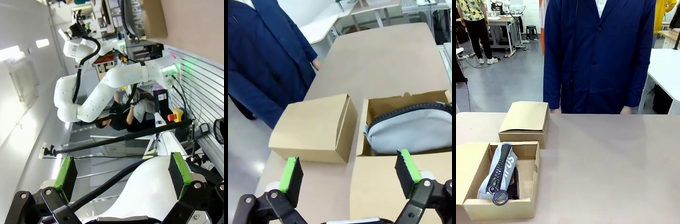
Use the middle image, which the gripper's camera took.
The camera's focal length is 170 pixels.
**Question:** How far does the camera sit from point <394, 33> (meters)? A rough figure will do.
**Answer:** 0.84

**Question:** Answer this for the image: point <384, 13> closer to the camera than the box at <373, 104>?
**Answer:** nope

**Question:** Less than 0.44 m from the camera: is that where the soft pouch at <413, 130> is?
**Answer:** yep

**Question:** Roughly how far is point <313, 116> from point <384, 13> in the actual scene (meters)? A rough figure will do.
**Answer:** 2.58

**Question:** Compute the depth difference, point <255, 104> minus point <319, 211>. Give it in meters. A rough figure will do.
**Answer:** 0.22

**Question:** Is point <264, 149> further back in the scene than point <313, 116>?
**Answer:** yep

